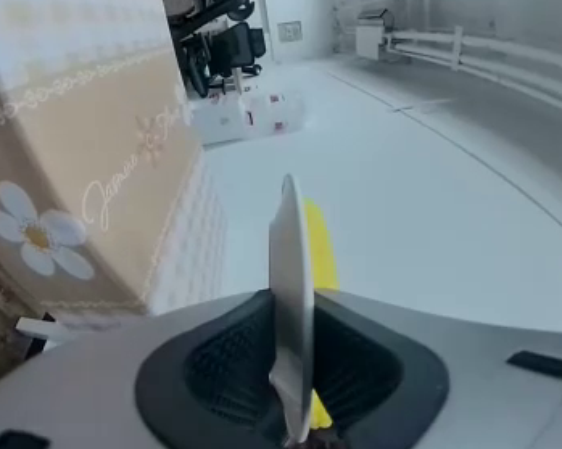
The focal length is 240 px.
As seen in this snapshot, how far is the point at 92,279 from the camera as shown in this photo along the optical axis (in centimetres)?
30.7

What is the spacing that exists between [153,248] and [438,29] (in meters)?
3.807

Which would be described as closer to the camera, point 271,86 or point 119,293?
point 119,293

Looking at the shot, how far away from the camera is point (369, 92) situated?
2.249m

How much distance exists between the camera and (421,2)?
2.104 metres

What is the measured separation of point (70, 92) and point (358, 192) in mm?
1081

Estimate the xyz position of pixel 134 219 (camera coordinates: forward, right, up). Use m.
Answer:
(0.362, -0.237, 0.000)

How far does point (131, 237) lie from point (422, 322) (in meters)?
0.392

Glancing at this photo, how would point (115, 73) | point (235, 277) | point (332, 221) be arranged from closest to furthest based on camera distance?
point (115, 73) → point (235, 277) → point (332, 221)

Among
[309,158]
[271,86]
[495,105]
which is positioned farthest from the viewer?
[271,86]

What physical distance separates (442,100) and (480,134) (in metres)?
0.768

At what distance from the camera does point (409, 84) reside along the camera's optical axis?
232.4cm

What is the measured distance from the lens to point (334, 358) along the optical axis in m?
0.088

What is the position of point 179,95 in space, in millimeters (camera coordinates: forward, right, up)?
(608, -302, 367)

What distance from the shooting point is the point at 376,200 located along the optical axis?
103.8 cm

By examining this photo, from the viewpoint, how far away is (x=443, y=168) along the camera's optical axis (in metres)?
1.128

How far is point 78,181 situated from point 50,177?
0.137ft

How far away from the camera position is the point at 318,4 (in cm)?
356.5

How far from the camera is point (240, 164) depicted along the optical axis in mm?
1436

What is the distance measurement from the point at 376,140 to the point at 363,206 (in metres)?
0.668

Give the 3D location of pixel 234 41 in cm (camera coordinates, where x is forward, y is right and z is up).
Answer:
(204.5, -50.1, 190.4)

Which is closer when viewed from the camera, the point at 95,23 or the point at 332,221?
the point at 95,23

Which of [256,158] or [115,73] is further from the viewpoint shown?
[256,158]
